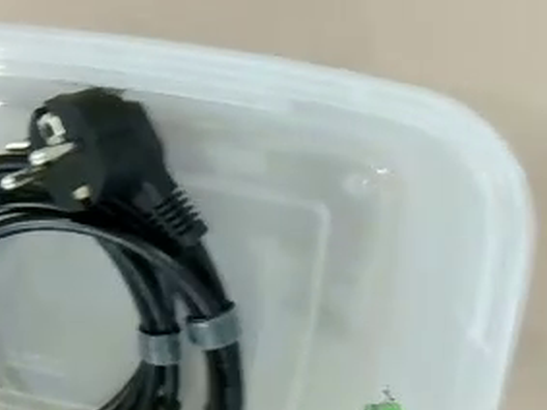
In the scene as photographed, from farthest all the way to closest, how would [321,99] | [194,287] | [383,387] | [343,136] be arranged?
[383,387]
[343,136]
[194,287]
[321,99]

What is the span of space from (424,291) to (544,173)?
0.07m

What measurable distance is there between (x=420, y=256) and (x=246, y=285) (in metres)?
0.08

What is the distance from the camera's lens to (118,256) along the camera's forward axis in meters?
0.25

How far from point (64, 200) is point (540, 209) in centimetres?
19.7

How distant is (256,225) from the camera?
0.962 ft

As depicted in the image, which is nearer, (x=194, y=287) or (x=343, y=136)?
(x=194, y=287)

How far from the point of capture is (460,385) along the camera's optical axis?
188 millimetres

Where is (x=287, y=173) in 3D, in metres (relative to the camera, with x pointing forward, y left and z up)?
(0.289, -0.006, 0.013)

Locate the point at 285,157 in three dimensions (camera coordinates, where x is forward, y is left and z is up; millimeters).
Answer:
(288, -5, 19)

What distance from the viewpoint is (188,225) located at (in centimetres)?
23.5

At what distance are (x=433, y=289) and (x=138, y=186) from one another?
0.464ft

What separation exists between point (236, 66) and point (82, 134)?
0.06m

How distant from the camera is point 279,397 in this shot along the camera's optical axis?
0.31 meters

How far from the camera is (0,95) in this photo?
28.6cm

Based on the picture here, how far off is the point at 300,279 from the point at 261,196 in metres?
0.04

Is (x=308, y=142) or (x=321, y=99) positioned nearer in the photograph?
(x=321, y=99)

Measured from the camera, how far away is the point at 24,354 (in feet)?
1.00

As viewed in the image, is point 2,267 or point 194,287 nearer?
point 194,287

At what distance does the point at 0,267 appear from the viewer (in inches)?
11.76

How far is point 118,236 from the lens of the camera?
0.738 feet

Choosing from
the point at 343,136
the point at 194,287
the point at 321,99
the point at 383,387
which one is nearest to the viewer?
the point at 321,99

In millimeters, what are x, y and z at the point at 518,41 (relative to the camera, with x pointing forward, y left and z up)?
(279, -104, 69)
